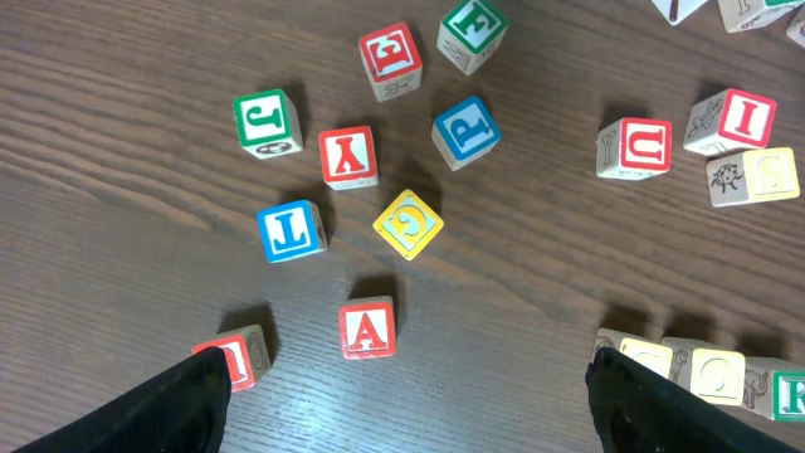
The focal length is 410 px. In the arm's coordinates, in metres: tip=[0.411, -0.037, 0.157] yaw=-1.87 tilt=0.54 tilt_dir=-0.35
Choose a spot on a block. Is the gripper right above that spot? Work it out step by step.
Block: pixel (409, 224)
Spot straight below the gripper: (395, 304)
Offset right in the image ≈ 0.008 m
Offset up in the image ≈ 0.045 m
Image right, in the arm's axes = (cos(yaw), sin(yaw)) = (cos(-1.87), sin(-1.87)) = (-0.295, -0.956)
Image up, in the arm's axes = (-sin(yaw), cos(yaw)) = (0.956, -0.295)
Move = offset right · image right + offset up · image up = 0.008 · (-0.295, -0.956) + 0.045 · (0.956, -0.295) = (0.041, -0.021) m
New position = tip + move = (0.411, -0.037) + (0.041, -0.021) = (0.452, -0.058) m
Distance to move = √(0.041² + (-0.021)²) = 0.046 m
Lined up (within 0.02 m)? 0.046 ≥ 0.02, so no
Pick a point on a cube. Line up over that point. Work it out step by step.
Cube: pixel (473, 27)
Spot straight below the gripper: (395, 304)
Offset right in the image ≈ 0.044 m
Offset up in the image ≈ 0.162 m
Image right, in the arm's axes = (cos(yaw), sin(yaw)) = (cos(-1.87), sin(-1.87)) = (-0.295, -0.956)
Image up, in the arm's axes = (-sin(yaw), cos(yaw)) = (0.956, -0.295)
Move = offset right · image right + offset up · image up = 0.044 · (-0.295, -0.956) + 0.162 · (0.956, -0.295) = (0.142, -0.090) m
New position = tip + move = (0.411, -0.037) + (0.142, -0.090) = (0.553, -0.127) m
Distance to move = √(0.142² + (-0.090)²) = 0.168 m
Lined up to begin with (within 0.02 m)? 0.168 ≥ 0.02, so no
